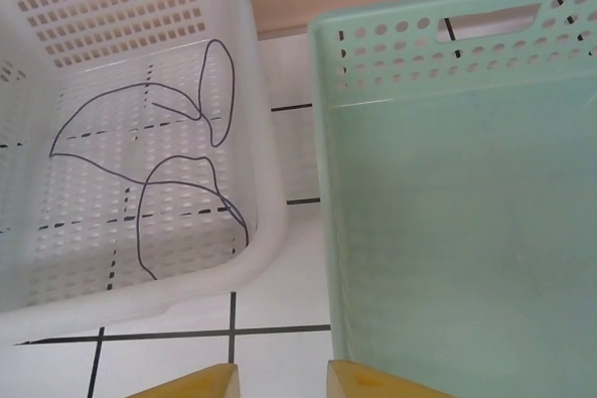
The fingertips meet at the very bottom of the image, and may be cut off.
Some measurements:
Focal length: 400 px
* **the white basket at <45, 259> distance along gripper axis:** 0.212 m.
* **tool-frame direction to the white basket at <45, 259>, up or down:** Down.
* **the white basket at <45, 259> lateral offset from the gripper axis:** Left 0.190 m.
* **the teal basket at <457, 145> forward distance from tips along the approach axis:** 0.240 m.
